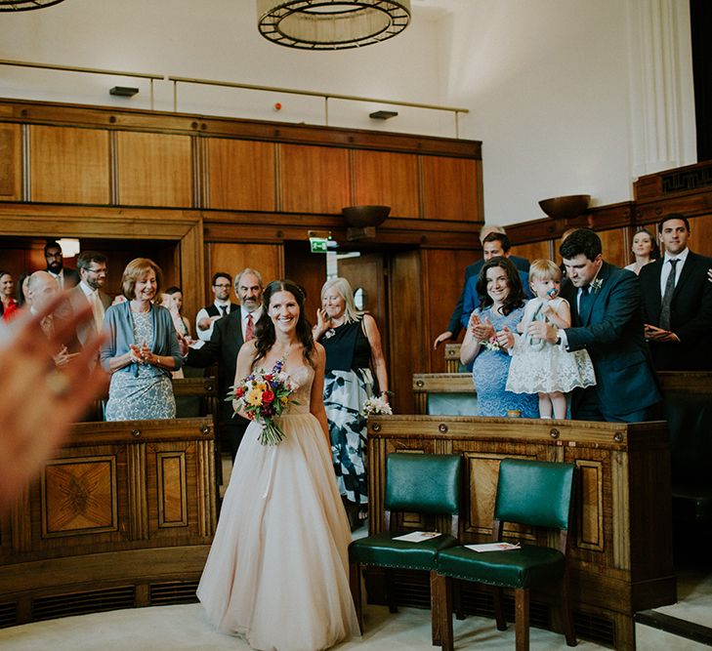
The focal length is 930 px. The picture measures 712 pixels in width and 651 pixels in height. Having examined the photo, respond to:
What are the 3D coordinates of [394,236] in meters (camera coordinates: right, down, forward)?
(0.48, -1.12, 11.77)

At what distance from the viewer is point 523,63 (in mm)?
11617

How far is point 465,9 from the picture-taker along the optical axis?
40.9 feet

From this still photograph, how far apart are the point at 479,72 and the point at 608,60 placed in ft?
7.57

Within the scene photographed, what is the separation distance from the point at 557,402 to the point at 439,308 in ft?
23.0

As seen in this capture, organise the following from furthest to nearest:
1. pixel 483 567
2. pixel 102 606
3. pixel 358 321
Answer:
pixel 358 321
pixel 102 606
pixel 483 567

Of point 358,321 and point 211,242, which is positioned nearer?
point 358,321

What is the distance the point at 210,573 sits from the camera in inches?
188

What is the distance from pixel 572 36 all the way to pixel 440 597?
827 cm

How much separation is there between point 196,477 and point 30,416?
419 centimetres

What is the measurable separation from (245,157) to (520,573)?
25.5 feet

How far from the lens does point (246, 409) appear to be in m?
4.52

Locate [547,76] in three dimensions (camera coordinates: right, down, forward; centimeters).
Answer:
(231, -300, 1125)

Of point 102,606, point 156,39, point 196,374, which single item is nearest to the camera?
point 102,606

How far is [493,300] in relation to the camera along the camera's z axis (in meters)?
5.38

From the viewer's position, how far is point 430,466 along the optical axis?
16.0ft

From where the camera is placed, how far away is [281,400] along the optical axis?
4.51 m

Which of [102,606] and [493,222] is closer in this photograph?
[102,606]

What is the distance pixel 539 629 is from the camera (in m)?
4.71

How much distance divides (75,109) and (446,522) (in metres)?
6.94

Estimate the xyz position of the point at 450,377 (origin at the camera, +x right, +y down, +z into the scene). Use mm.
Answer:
(646, 353, 6363)

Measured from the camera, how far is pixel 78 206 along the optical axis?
32.5 feet
